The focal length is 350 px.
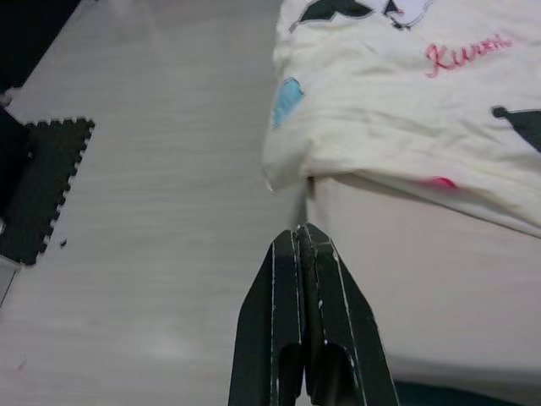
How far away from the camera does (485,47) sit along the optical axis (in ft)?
1.605

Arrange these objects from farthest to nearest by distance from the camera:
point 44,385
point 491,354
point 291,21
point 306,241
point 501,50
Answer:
point 44,385, point 291,21, point 501,50, point 491,354, point 306,241

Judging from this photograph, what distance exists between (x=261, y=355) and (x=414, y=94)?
476mm

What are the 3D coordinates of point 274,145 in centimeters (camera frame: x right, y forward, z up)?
(-0.4, 56.6, 9.7)

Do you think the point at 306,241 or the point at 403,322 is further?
the point at 403,322

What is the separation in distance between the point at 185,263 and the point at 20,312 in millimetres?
434

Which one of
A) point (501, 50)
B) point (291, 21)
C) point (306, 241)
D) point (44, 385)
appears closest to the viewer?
point (306, 241)

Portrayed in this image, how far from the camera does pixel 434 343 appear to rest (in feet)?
1.213

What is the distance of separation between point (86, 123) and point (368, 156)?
108.4 centimetres

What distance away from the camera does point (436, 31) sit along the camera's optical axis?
0.515 meters

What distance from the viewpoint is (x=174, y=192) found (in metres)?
0.973

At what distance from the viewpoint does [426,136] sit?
1.438 ft

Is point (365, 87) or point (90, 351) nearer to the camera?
point (365, 87)

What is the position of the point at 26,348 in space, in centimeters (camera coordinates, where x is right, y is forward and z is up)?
(-59.8, 82.7, -34.3)

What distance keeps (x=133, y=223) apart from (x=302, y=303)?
95.1 cm

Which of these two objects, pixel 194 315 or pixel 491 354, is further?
pixel 194 315

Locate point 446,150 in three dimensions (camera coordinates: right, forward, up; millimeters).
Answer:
(209, 427, 66)

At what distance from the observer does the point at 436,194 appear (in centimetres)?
42.6

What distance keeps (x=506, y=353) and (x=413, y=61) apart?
1.261 ft

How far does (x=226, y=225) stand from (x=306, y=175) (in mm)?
434

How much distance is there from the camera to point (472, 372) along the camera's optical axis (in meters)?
0.363

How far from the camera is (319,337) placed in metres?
0.068

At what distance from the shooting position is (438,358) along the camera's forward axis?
36.6cm
